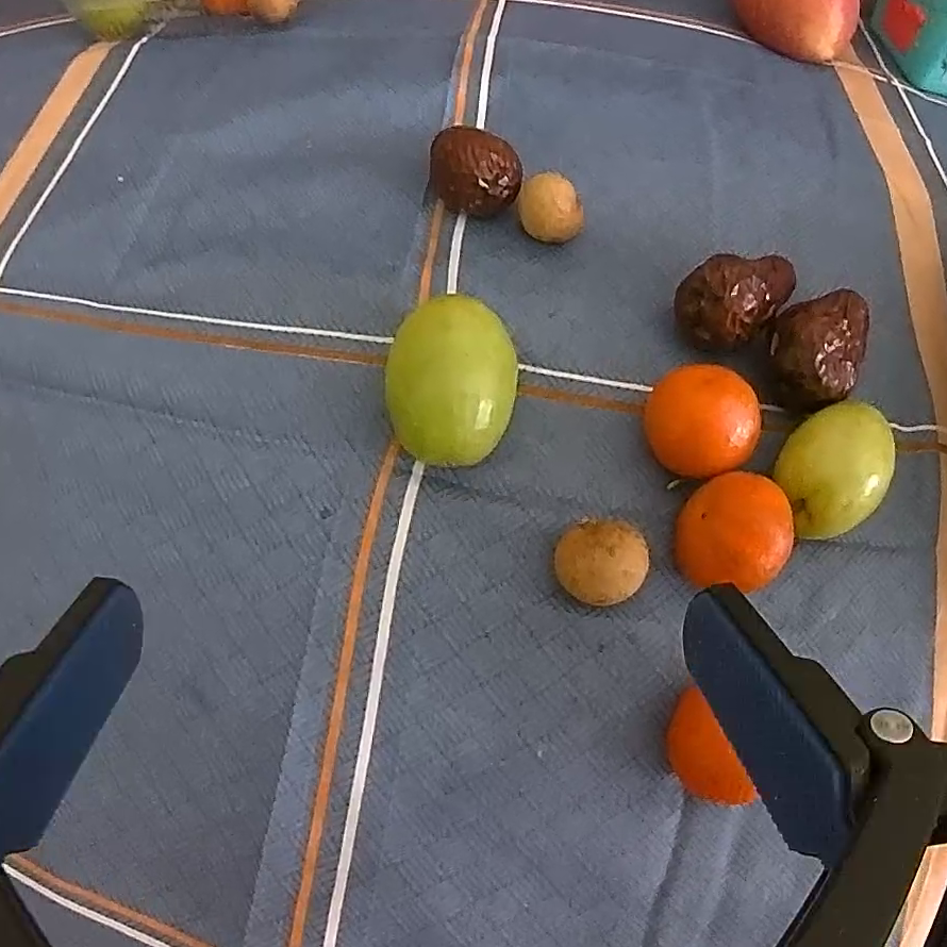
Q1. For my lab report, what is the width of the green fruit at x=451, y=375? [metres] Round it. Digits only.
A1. 0.04

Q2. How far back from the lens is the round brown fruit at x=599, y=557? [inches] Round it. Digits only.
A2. 7

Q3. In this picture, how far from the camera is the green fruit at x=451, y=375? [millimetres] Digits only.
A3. 181

